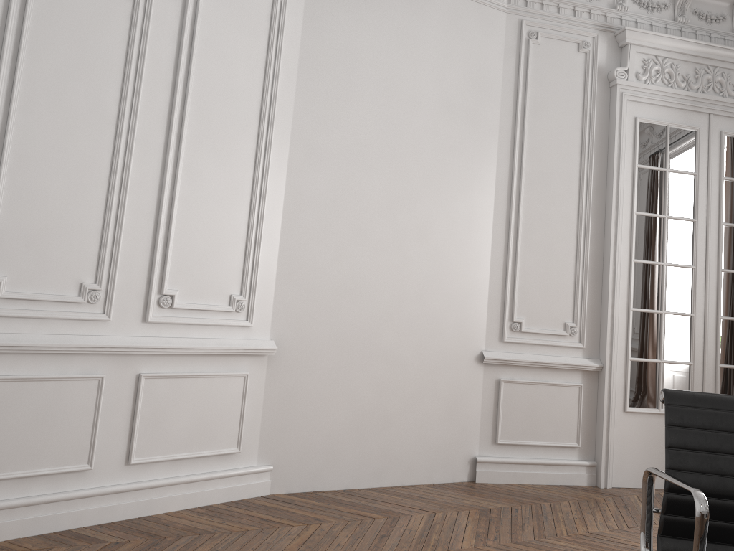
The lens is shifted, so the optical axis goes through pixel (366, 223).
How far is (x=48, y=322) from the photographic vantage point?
8.83 ft

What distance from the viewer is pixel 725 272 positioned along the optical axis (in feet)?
14.8

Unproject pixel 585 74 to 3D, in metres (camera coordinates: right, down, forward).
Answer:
(1.55, -1.05, 4.48)

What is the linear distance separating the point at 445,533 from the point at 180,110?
243cm

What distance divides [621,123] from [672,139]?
0.43 metres

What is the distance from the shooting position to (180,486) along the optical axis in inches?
120

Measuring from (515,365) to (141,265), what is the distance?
97.2 inches

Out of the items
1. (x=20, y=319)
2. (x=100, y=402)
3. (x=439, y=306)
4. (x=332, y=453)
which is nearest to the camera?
(x=20, y=319)

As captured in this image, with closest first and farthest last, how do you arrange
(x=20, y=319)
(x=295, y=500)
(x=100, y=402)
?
(x=20, y=319) < (x=100, y=402) < (x=295, y=500)

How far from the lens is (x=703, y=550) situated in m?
1.22

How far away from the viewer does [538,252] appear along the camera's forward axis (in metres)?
4.28

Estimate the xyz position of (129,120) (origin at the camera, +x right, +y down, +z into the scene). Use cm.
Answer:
(-111, -48, 296)

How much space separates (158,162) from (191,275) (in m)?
0.57

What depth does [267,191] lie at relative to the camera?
3476 millimetres

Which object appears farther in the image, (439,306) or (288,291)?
(439,306)

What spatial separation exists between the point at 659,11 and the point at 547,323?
2.44 metres

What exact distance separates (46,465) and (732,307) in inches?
172

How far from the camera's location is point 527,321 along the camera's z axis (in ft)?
13.8

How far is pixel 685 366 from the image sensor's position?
4365 mm

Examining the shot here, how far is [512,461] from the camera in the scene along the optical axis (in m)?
4.04

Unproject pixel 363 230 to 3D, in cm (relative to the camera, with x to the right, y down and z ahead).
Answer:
(-2, 4, 377)

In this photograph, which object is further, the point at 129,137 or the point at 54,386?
the point at 129,137

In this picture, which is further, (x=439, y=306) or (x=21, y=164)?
(x=439, y=306)
